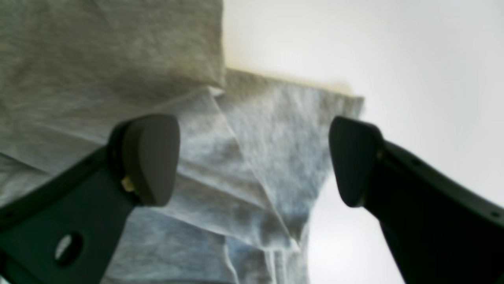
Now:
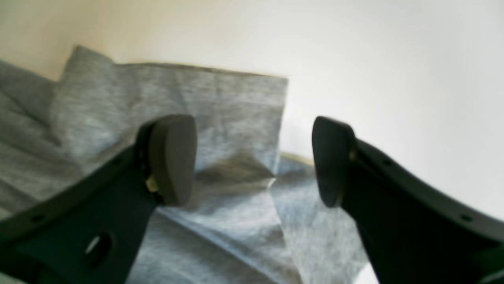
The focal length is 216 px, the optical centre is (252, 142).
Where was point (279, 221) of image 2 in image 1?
[235, 136]
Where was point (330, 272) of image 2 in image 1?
[296, 186]
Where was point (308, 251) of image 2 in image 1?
[271, 167]
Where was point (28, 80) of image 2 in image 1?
out of view
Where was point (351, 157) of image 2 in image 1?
on the gripper
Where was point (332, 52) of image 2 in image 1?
out of view
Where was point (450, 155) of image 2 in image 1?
[408, 53]
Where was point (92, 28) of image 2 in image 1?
out of view
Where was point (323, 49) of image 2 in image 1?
out of view
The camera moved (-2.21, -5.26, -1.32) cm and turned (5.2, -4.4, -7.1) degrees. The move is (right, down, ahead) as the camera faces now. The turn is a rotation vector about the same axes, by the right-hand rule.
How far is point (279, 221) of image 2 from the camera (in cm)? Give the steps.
Match in image 1: (235, 136)
Lens distortion: small
Corrected for the turn = (235, 136) rotated by (-5.2, 4.4, 7.1) degrees = (251, 155)
Parallax in y = 155 − 221 = -66 px
Pixels from centre = 155 − 142 = 13 px
Depth = (focal length × move down − pixels from centre × move ahead) / parallax = (216 × (-5.26) − 13 × (-1.32)) / (-66) = (-1136.16 − (-17.16)) / (-66) = -1119 / (-66) = 17.0 cm
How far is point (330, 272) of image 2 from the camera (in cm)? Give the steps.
Match in image 1: (296, 186)
Lens distortion: small
Corrected for the turn = (296, 186) rotated by (-5.2, 4.4, 7.1) degrees = (308, 214)
Parallax in y = 214 − 272 = -58 px
Pixels from centre = 214 − 142 = 72 px
Depth = (focal length × move down − pixels from centre × move ahead) / parallax = (216 × (-5.26) − 72 × (-1.32)) / (-58) = (-1136.16 − (-95.04)) / (-58) = -1041.12 / (-58) = 18.0 cm
